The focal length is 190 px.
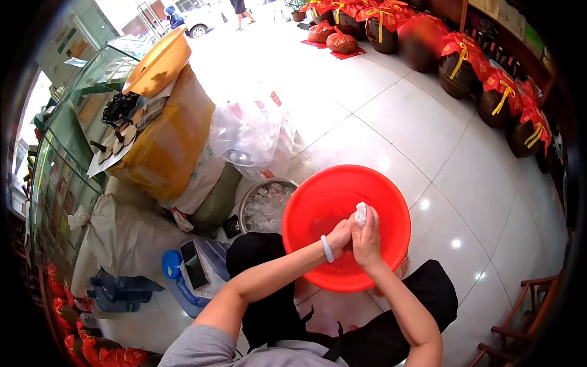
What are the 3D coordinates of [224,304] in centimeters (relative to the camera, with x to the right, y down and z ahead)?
(-11.5, 20.6, 25.8)

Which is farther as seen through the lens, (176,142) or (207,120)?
(207,120)

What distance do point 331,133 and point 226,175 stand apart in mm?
585

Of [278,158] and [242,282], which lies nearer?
[242,282]

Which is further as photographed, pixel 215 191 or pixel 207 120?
pixel 215 191

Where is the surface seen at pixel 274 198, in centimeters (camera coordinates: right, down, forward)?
(-7.6, 6.0, 78.8)

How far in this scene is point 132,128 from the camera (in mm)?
428

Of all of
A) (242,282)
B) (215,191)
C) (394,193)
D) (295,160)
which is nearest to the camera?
(242,282)

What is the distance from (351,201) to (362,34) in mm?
1388

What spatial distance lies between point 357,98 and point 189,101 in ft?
2.990

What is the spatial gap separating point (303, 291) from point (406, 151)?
0.834 meters

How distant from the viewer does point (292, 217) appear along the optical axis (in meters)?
0.553

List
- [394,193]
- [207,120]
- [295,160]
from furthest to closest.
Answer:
[295,160] > [207,120] > [394,193]

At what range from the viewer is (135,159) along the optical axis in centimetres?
40.2

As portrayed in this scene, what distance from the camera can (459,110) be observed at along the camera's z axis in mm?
794

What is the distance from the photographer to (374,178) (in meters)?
0.511

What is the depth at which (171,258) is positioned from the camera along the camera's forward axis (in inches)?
20.19

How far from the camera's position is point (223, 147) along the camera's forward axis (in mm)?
790

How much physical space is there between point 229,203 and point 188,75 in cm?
61.7

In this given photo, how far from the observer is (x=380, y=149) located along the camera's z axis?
0.878 metres

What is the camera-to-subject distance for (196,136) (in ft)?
2.031

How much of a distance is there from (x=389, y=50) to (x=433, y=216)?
1243 millimetres

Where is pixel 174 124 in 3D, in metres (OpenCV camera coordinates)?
(-0.377, -0.191, 0.495)
